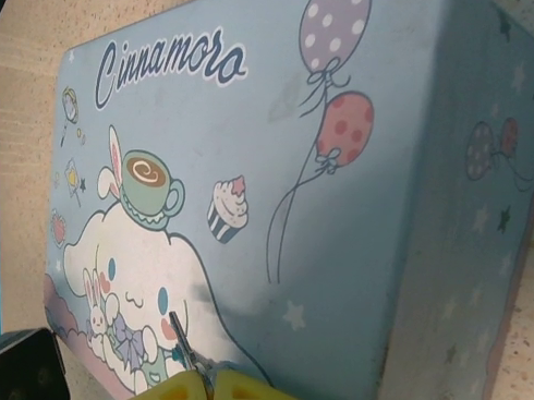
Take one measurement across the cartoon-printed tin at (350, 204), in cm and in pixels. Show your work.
Physical size ≈ 17.5 cm
Edge pixels: (56, 129), (525, 249)
Size in the image = sqrt((525 - 56)^2 + (249 - 129)^2) = 484 px
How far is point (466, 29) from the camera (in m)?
0.068
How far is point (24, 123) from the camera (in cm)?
51.2
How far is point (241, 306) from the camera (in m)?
0.095
